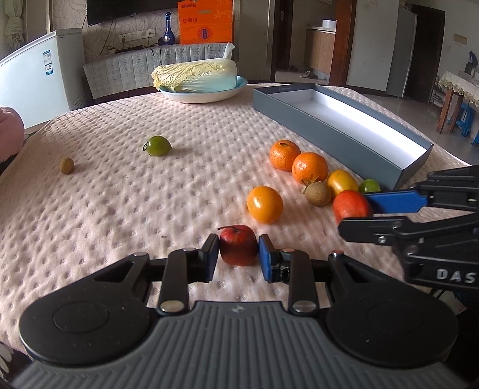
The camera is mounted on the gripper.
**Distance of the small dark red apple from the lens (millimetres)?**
149

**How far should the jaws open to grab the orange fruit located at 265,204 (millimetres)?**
32

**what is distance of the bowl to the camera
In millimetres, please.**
408

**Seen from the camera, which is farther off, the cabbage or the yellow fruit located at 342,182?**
cabbage

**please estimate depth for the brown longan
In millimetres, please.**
245

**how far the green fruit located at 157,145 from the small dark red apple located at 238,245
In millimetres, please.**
186

